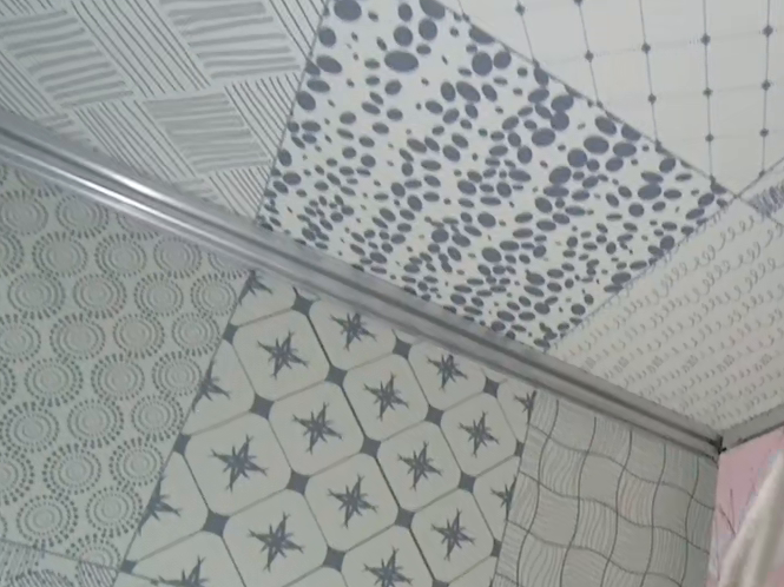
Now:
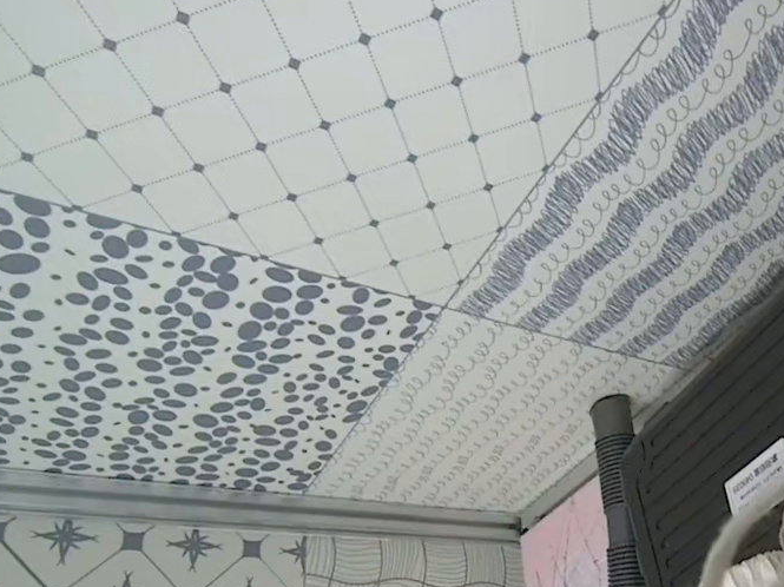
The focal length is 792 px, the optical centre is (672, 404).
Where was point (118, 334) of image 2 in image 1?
[453, 150]
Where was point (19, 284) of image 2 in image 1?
[394, 81]
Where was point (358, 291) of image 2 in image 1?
[667, 160]
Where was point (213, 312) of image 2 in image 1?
[537, 149]
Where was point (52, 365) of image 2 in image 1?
[391, 167]
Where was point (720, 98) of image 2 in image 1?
out of view
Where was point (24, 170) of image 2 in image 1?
out of view
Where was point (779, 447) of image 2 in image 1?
out of view
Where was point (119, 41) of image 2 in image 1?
out of view
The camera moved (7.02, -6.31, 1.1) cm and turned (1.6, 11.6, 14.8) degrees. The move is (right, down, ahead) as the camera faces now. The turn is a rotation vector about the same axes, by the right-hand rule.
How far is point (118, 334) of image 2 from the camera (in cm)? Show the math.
Match in image 1: (453, 150)
Lens distortion: small, but non-square pixels can throw off triangulation
Depth by eye ≈ 62.1 cm
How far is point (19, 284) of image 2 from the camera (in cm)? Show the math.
Match in image 1: (394, 81)
Lens distortion: small, but non-square pixels can throw off triangulation
Depth by eye ≈ 55.9 cm
